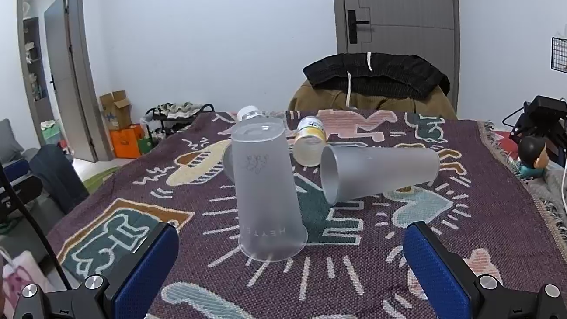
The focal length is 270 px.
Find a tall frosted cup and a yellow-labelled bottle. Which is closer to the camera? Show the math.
Tall frosted cup: pixel (266, 192), depth: about 27.0 cm
Yellow-labelled bottle: pixel (310, 140), depth: about 48.2 cm
Depths: 27.0 < 48.2
Closer to the camera: tall frosted cup
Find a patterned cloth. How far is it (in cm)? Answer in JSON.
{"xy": [352, 266], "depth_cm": 27.4}
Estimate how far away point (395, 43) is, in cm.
165.7
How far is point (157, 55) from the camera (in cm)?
212.3
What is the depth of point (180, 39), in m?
2.011
